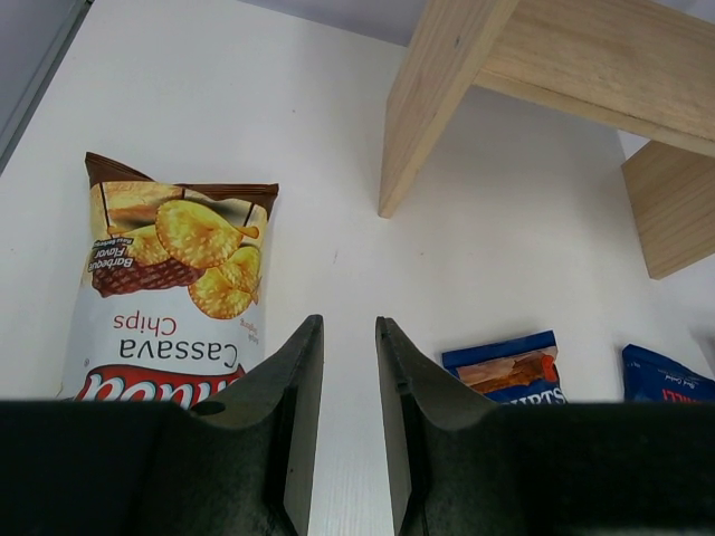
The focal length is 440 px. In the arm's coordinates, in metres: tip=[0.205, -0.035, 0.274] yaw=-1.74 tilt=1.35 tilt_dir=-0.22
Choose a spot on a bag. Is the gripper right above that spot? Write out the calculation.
Bag: at (168, 321)
Spot straight below the gripper: (279, 430)
Offset right in the image ≈ -0.096 m
Offset up in the image ≈ 0.063 m
Image right, in the arm's axes = (cos(yaw), sin(yaw)) = (cos(-1.74), sin(-1.74)) = (-0.168, -0.986)
Image up, in the arm's axes = (-sin(yaw), cos(yaw)) = (0.986, -0.168)
Move = offset right × image right + offset up × image up = -0.096 × (-0.168, -0.986) + 0.063 × (0.986, -0.168) = (0.078, 0.084) m
Goal = tip + move = (0.205, -0.035) + (0.078, 0.084) = (0.283, 0.049) m
Distance to move = √(0.078² + 0.084²) = 0.115 m
Lined up (within 0.02 m)? 0.115 ≥ 0.02, so no
